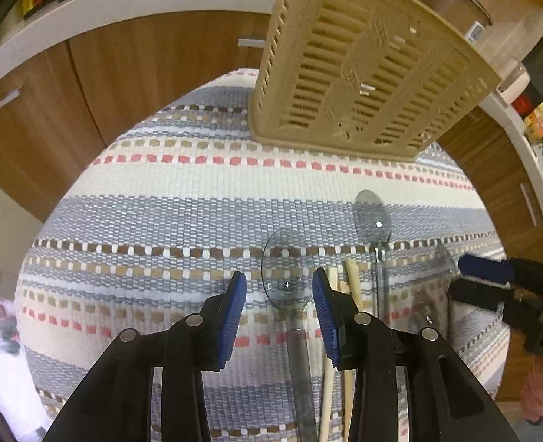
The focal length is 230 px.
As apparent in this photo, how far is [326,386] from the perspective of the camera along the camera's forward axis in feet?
0.397

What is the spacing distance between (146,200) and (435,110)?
233 millimetres

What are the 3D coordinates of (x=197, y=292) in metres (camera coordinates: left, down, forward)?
(0.046, 0.044, 0.130)

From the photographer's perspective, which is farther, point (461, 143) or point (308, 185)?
point (461, 143)

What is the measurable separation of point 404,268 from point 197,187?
0.176 m

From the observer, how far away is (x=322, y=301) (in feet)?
0.316

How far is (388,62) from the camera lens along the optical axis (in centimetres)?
9.8

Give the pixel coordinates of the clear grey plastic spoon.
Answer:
(287,272)

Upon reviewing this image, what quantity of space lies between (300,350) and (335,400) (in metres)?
0.051

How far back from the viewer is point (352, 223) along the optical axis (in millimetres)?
169

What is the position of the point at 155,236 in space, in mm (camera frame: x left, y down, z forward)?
(76, 10, 136)

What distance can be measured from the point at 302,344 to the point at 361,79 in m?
0.173

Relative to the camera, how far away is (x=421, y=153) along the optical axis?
22.4cm

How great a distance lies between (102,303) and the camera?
0.368ft

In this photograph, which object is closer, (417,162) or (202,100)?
(202,100)

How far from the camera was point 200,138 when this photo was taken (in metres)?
0.167

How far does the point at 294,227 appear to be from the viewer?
15.8cm

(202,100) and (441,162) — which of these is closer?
(202,100)
